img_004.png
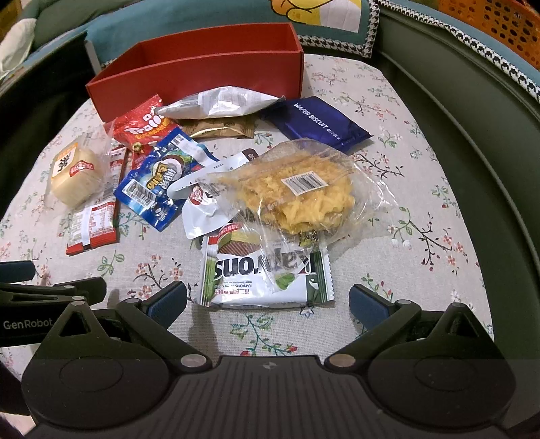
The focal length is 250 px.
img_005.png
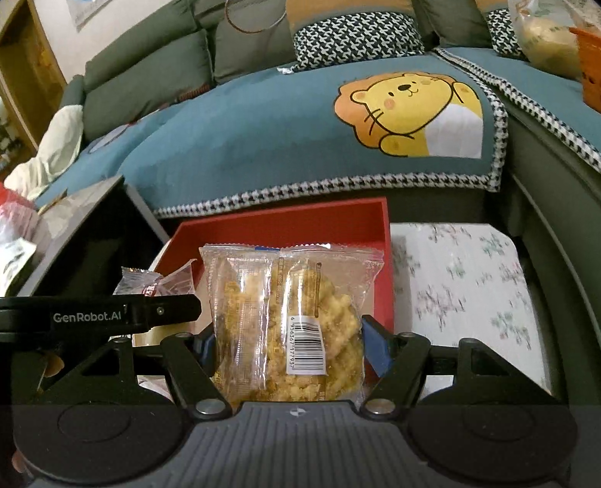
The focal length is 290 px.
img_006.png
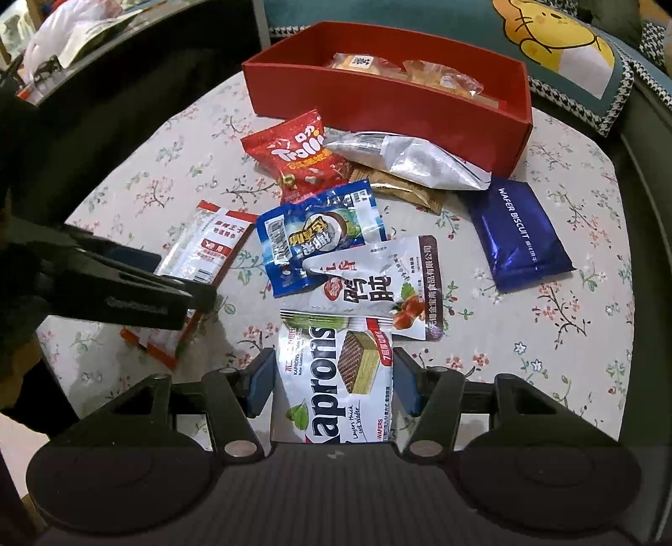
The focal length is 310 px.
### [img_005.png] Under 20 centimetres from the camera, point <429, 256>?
No.

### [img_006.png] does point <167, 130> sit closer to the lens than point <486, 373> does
No.

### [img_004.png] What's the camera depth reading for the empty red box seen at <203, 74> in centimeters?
The distance from the camera to the empty red box seen at <203, 74> comes out to 25 centimetres.

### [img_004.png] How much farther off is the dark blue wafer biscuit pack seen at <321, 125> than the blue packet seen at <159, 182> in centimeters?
Taking the blue packet seen at <159, 182> as the reference, the dark blue wafer biscuit pack seen at <321, 125> is farther away by 4 centimetres.

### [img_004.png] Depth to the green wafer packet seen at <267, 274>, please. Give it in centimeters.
The green wafer packet seen at <267, 274> sits 16 centimetres from the camera.

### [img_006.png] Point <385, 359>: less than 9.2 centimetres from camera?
No.

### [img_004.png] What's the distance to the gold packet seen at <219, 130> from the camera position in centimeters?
From where the picture was taken, the gold packet seen at <219, 130> is about 24 centimetres away.

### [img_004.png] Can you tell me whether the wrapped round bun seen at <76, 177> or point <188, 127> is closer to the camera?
Of the wrapped round bun seen at <76, 177> and point <188, 127>, the lower depth value goes to the wrapped round bun seen at <76, 177>.

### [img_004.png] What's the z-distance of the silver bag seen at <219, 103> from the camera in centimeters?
The distance between the lens and the silver bag seen at <219, 103> is 24 centimetres.

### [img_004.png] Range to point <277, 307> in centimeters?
The camera depth at point <277, 307> is 16 centimetres.

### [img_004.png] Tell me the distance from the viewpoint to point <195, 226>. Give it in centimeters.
Relative to the camera, point <195, 226> sits at a depth of 18 centimetres.

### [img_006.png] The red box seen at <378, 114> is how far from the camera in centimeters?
From the look of it, the red box seen at <378, 114> is 26 centimetres from the camera.

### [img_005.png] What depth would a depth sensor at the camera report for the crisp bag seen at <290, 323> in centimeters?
The distance from the camera to the crisp bag seen at <290, 323> comes out to 12 centimetres.

